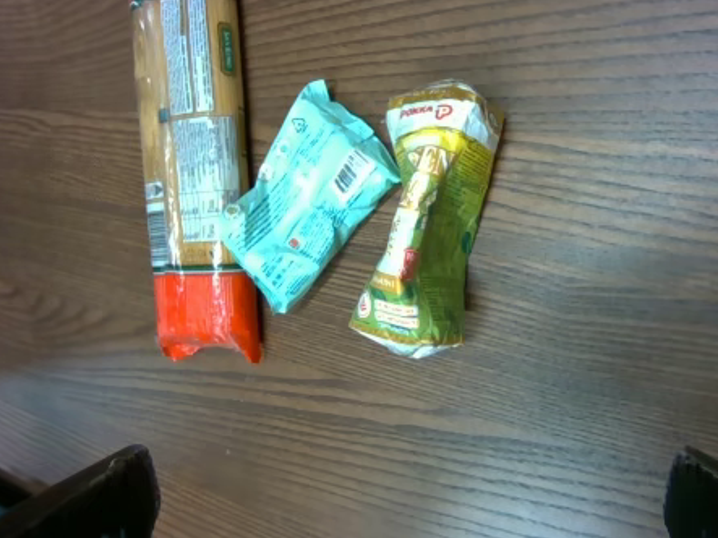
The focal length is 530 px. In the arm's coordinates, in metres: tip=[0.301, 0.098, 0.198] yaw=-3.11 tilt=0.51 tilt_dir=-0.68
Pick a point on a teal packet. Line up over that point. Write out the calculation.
Teal packet: at (328, 172)
Spot straight below the gripper: (562, 311)
Gap right in the image: about -0.132 m
Gap up in the image: about 0.077 m
Image right, in the arm's axes = (cos(yaw), sin(yaw)) = (cos(-3.11), sin(-3.11)) = (-1.000, -0.032)
Image up, in the arm's axes = (-sin(yaw), cos(yaw)) = (0.032, -1.000)
Move = gap right * image right + gap up * image up = -0.132 * (-1.000, -0.032) + 0.077 * (0.032, -1.000) = (0.134, -0.073) m
New position = tip + move = (0.301, 0.098) + (0.134, -0.073) = (0.435, 0.025) m
Length of the move = sqrt(0.134^2 + (-0.073)^2) = 0.153 m
Lined up to begin with (within 0.02 m)? 0.153 >= 0.02, so no
